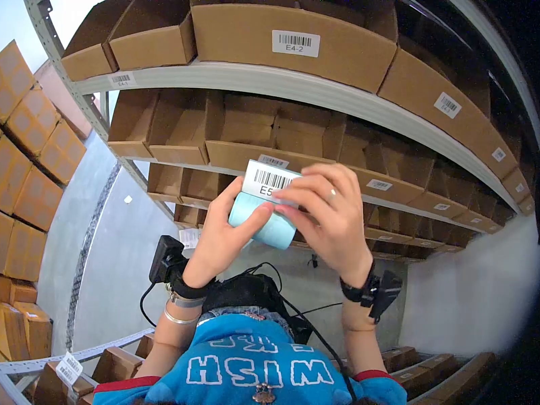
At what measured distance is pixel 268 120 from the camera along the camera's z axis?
54.5cm

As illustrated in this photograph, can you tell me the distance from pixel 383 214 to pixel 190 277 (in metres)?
1.034

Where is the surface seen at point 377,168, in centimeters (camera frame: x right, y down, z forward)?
(36.5, -11.1, 62.2)

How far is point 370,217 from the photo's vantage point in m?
0.880

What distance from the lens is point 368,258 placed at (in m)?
0.240

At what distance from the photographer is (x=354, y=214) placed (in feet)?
0.643

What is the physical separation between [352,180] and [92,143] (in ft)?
8.750

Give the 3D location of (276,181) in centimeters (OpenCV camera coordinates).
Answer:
(0.8, -2.4, 24.3)

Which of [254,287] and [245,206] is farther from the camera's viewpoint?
[254,287]

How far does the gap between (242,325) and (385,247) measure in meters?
1.329

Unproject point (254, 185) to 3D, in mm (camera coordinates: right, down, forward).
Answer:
(-18, -20, 239)

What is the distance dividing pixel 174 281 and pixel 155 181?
83.1cm

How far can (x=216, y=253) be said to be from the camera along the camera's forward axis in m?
0.214

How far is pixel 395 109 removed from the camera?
1.052ft

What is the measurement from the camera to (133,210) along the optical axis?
1505 mm

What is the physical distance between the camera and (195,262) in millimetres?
222

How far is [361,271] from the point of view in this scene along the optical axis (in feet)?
0.760

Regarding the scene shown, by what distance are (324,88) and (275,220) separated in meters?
0.255

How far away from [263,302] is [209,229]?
40.3 centimetres
